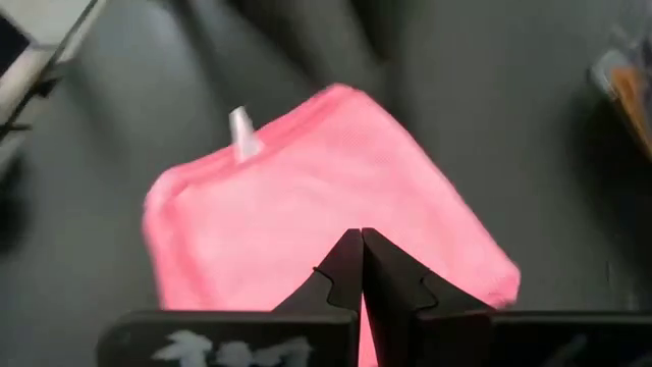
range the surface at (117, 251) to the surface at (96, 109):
150 millimetres
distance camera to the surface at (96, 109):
284 millimetres
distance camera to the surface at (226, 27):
312 millimetres
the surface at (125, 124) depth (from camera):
265 millimetres
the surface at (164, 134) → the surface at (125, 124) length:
42 millimetres
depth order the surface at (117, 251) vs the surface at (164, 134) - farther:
the surface at (164, 134)
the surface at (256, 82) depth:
263 millimetres
